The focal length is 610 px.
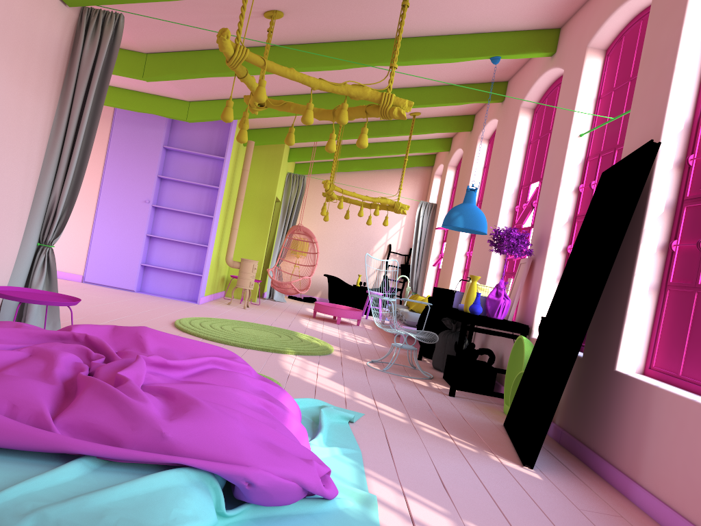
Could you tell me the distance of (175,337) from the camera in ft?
11.5

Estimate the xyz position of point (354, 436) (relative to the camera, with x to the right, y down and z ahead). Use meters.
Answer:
(0.03, 1.06, 3.88)

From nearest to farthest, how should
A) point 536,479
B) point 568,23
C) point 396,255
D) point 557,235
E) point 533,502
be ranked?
point 533,502 < point 536,479 < point 557,235 < point 568,23 < point 396,255

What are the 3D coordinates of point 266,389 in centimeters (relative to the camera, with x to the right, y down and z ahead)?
(-47, 67, 343)

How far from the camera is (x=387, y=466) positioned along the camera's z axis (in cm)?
340

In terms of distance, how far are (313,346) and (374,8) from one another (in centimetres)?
368

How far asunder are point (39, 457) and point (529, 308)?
16.2 feet

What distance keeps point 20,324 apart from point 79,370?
2.95 feet

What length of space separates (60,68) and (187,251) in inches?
199

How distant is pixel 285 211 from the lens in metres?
13.1

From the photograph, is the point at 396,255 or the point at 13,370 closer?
the point at 13,370

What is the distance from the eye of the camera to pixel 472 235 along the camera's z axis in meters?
10.3

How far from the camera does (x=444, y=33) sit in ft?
22.2

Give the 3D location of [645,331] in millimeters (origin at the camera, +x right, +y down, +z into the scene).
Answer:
(2019, 419, 4158)

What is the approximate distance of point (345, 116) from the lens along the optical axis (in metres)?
4.88

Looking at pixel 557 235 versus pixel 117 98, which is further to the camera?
pixel 117 98

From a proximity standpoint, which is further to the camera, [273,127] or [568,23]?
[273,127]

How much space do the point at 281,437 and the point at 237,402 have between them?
10.3 inches

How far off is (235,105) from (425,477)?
676cm

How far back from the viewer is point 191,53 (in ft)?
22.0

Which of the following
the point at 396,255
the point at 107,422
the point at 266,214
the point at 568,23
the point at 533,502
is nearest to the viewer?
the point at 107,422

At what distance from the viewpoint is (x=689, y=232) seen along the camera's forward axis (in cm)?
397

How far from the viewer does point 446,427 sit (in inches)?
180
